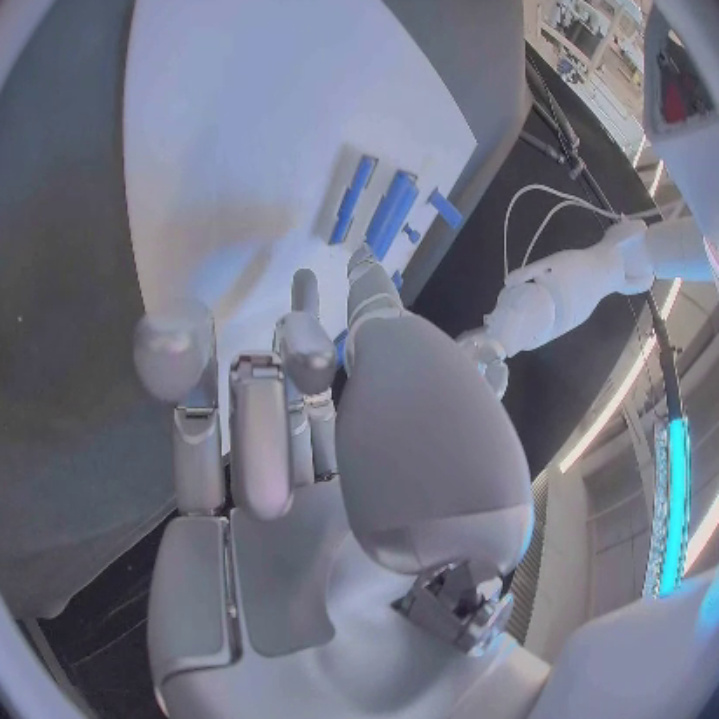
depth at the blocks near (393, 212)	15.8 centimeters
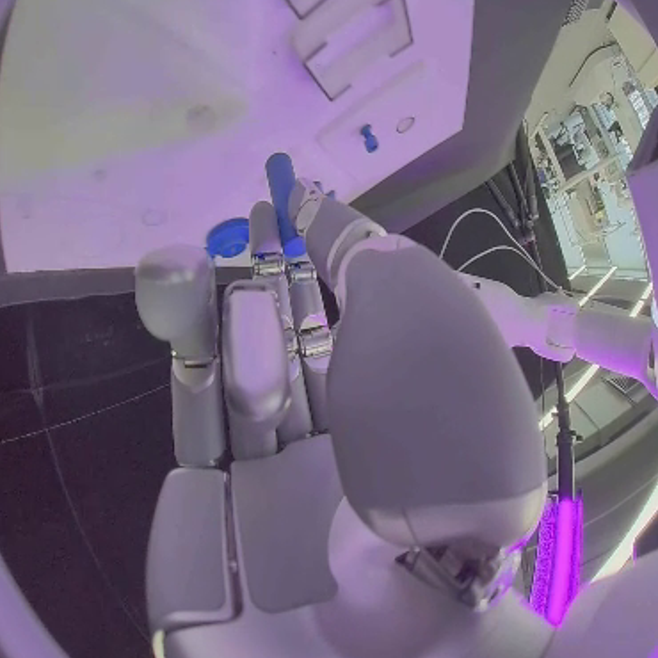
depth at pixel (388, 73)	14.0 centimeters
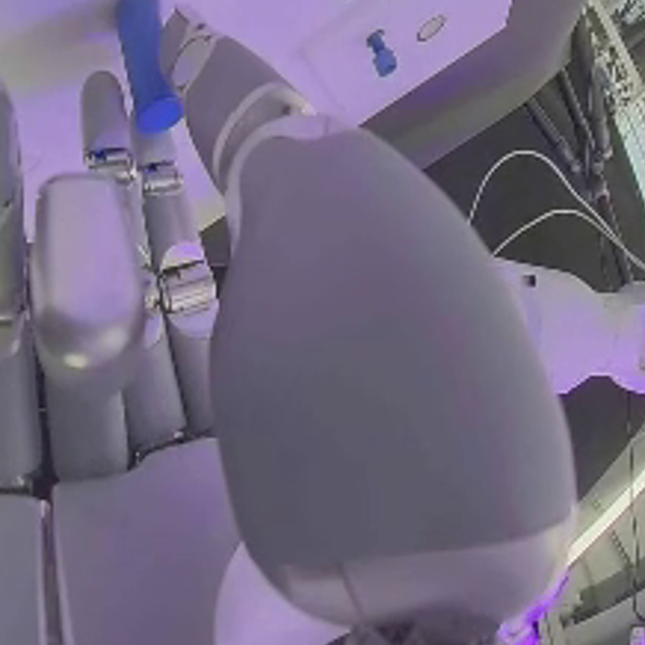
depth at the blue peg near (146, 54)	10.4 centimeters
